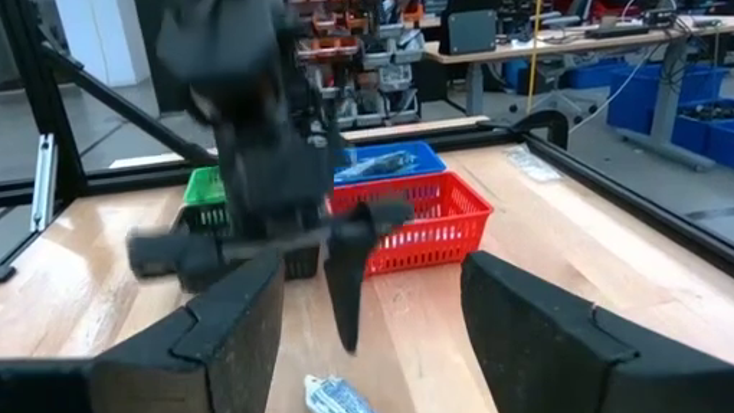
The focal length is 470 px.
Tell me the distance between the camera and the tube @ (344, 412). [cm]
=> 28.7 cm
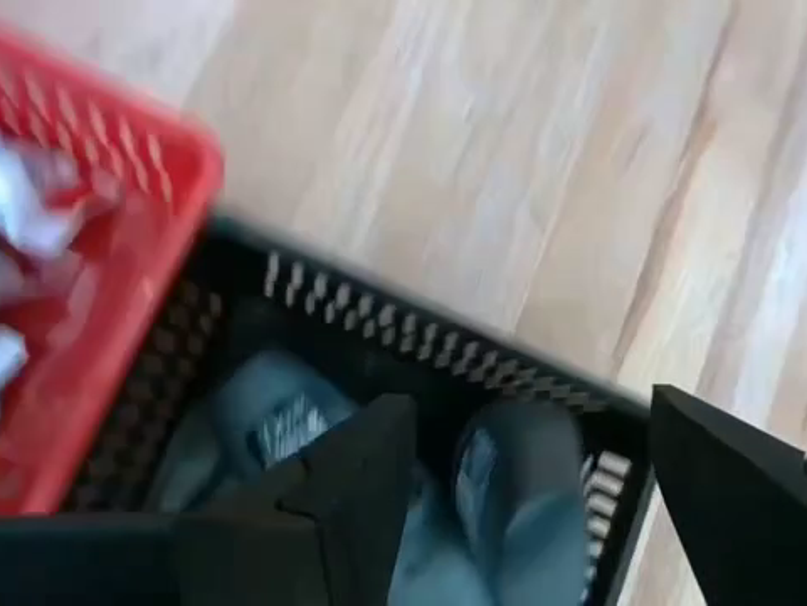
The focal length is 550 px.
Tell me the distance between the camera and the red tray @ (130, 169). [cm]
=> 15.4 cm
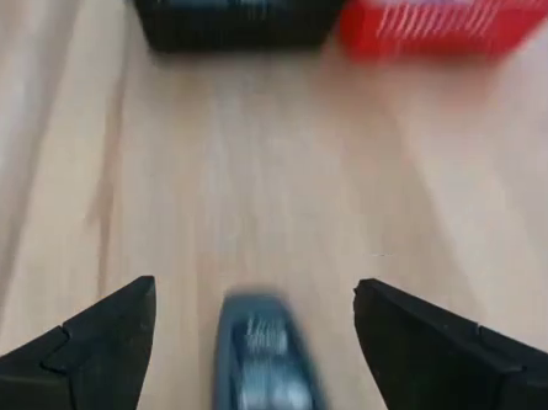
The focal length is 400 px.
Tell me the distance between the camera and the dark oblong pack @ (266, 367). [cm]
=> 14.9 cm
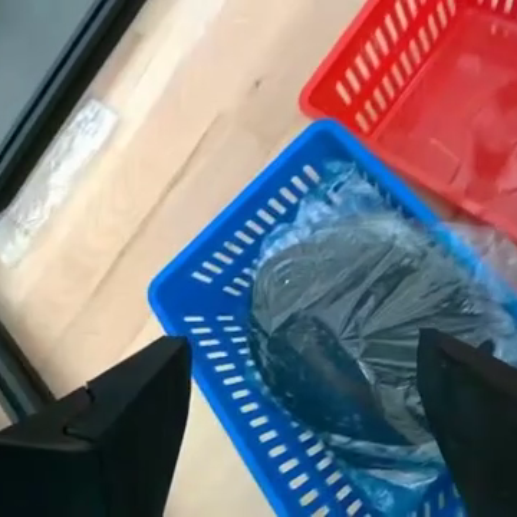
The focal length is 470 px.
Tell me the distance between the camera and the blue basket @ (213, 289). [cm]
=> 20.9 cm
